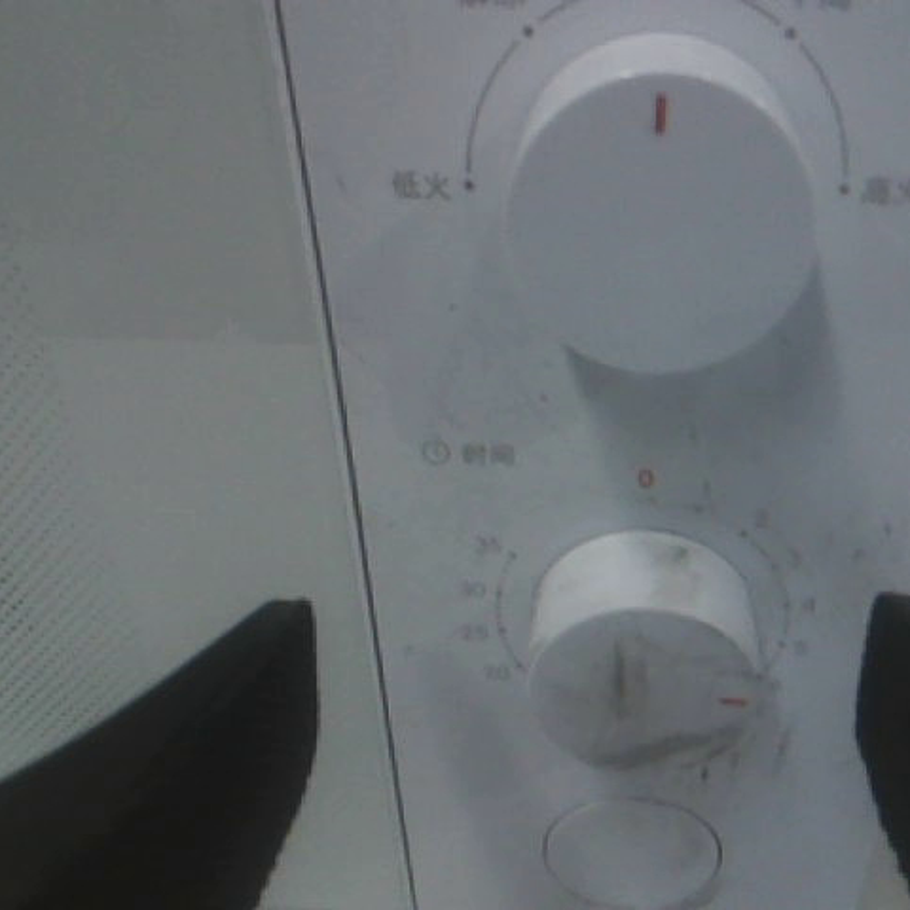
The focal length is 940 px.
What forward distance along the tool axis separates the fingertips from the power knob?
That'd be 0.3 inches.
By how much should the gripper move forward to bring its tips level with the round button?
1.8 inches.
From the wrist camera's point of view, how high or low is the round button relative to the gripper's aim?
3.1 inches down relative to the gripper axis.
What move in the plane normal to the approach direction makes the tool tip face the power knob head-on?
Go 0.3 inches to the right and 2.1 inches up.
